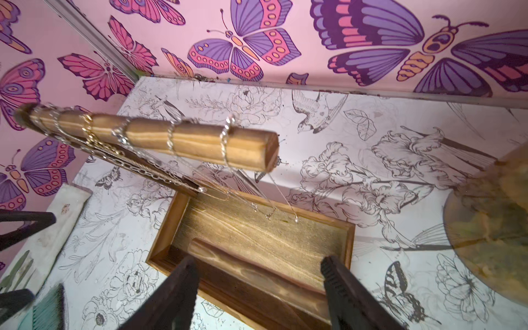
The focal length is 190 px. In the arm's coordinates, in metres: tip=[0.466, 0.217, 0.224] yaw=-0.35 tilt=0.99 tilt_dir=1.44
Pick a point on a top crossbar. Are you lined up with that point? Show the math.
Top crossbar: pixel (177, 139)
Where the gripper would land, going straight down: (303, 268)
Gap right in the picture ≈ -0.029 m
Gap up in the picture ≈ 0.051 m
Picture right, in the arm's axes = (cos(yaw), sin(yaw)) = (cos(-0.35), sin(-0.35)) = (0.939, -0.343)
Picture up, in the arm's axes = (-sin(yaw), cos(yaw)) = (0.343, 0.939)
Move = gap right · picture right + gap up · picture up = -0.029 · (0.939, -0.343) + 0.051 · (0.343, 0.939) = (-0.010, 0.058) m
Target = tip + move = (0.466, 0.217) + (-0.010, 0.058) = (0.456, 0.275) m
Length of the move = √((-0.010)² + 0.058²) = 0.059 m
Lined up (within 0.02 m)? 0.059 ≥ 0.02, so no
